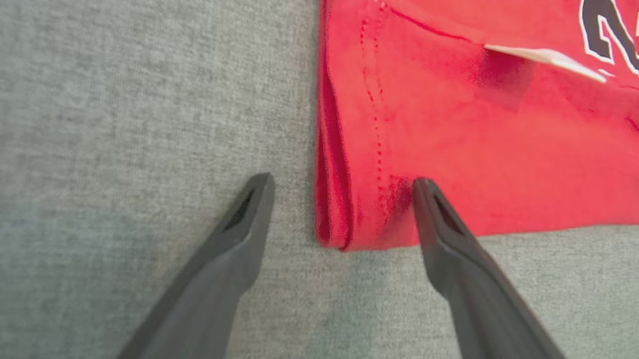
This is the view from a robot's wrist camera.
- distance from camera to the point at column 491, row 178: 12.3 cm.
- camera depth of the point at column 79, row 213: 7.7 cm.
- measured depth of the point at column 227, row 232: 7.9 cm.
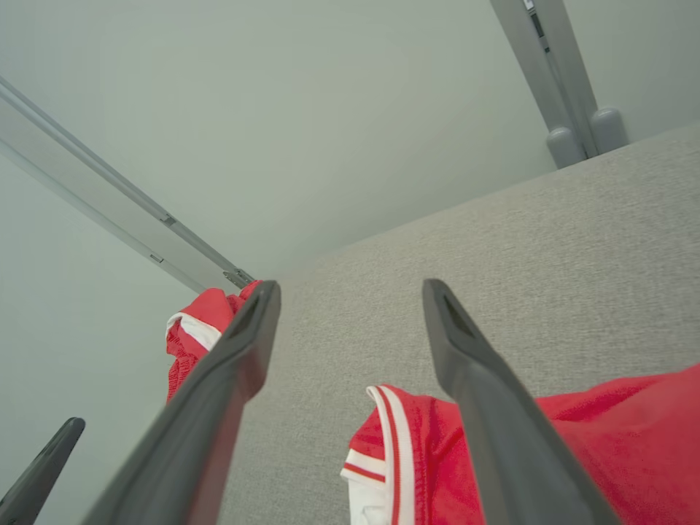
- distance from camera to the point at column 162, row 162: 86.5 cm.
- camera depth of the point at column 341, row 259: 48.2 cm.
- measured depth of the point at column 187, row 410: 6.5 cm.
